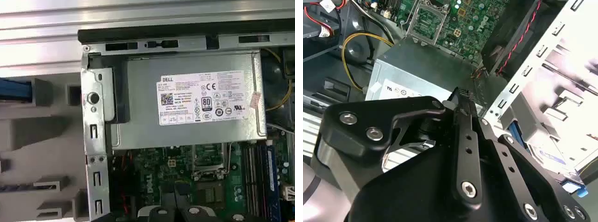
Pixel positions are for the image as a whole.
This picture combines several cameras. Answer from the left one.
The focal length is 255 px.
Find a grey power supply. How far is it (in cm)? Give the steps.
Pixel: (191, 106)
Edges: (129, 103), (253, 94)
Apparent size = √((253 − 129)² + (103 − 94)²) = 124 px
Real size ≈ 10.8 cm
Depth = focal length × real size ÷ apparent size = 255 × 10.8 ÷ 124 = 22.2 cm
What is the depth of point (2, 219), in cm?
35.9
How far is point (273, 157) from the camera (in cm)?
33.4
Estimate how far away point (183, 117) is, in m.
0.219
